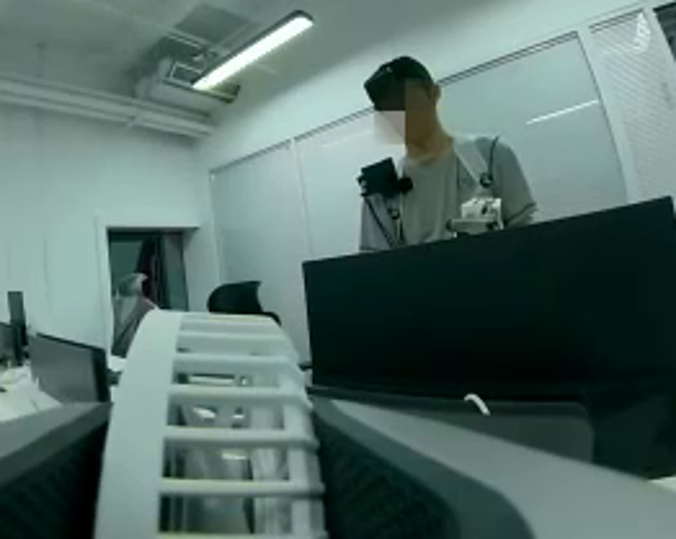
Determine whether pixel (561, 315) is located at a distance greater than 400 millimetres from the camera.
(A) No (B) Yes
B
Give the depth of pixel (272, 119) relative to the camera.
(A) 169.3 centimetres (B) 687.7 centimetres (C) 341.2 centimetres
C
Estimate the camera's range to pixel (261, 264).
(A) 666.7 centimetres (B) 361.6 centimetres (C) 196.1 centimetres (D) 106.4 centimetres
B
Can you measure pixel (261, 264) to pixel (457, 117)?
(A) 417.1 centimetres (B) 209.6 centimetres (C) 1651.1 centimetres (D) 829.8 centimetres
B
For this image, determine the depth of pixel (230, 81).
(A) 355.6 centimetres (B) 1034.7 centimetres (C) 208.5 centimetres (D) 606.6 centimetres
A
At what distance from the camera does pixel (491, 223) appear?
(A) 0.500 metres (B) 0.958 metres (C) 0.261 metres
B
